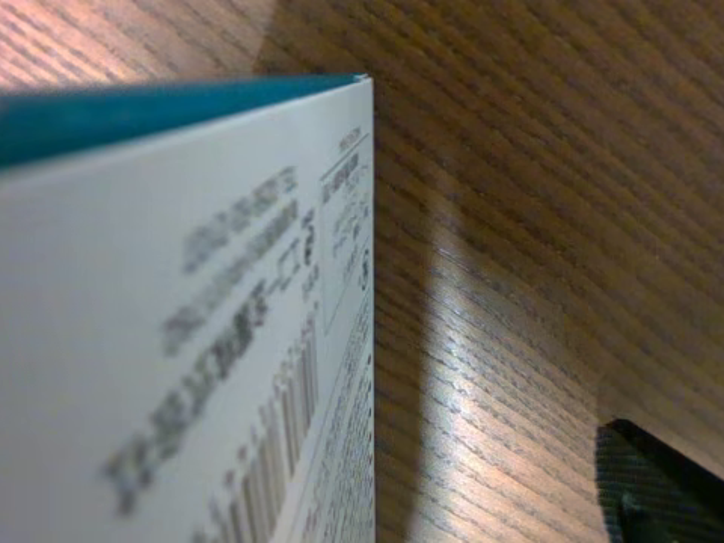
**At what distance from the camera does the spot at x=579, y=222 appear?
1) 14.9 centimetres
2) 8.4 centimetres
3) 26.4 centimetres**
2

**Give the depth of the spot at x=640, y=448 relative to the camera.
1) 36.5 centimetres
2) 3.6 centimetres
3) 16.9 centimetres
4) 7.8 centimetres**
4

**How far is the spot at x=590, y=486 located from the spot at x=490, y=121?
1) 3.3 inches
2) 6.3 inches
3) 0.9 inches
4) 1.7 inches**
1

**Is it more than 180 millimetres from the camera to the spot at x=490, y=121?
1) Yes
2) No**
2

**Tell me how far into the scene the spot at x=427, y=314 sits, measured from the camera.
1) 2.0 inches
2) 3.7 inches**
2

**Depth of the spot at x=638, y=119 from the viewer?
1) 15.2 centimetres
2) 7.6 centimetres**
2

